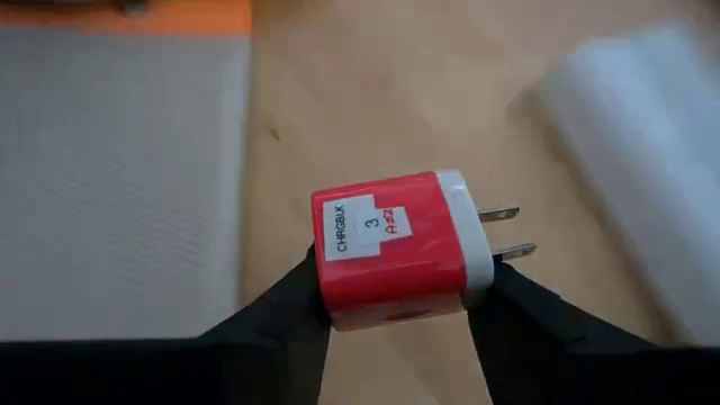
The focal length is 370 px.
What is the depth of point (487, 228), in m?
0.18
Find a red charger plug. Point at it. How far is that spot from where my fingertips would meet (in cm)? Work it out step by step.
Where the fingertips would meet: at (396, 266), depth ~ 10.9 cm
Red charger plug: at (403, 253), depth ~ 8.0 cm
Ahead = object depth - fingertip depth = 8.0 - 10.9 = -2.9 cm
Right of the fingertips ~ -0.1 cm
Down from the fingertips ~ -0.8 cm
Total distance = sqrt(ahead**2 + right**2 + down**2) = sqrt((-2.9)**2 + (-0.1)**2 + (-0.8)**2) = 3.0 cm
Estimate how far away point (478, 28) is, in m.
0.22
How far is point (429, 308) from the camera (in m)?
0.09
